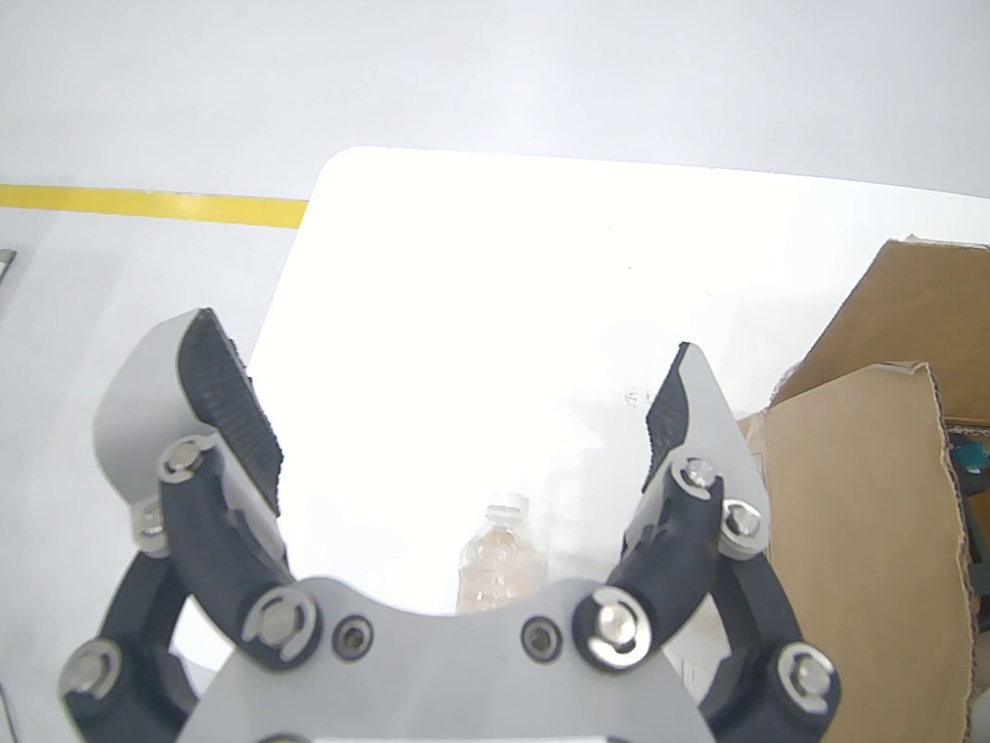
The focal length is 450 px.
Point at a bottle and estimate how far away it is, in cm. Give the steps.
Position in the image: (502, 567)
Edge pixels: (461, 553), (540, 553)
Span in pixels = 540 - 461 = 79 px
Physical span ~ 6.8 cm
Depth = focal length * physical span / span in pixels = 450 * 6.8 / 79 = 38.7 cm
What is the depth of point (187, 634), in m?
0.399
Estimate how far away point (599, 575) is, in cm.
37.0
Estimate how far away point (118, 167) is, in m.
1.503
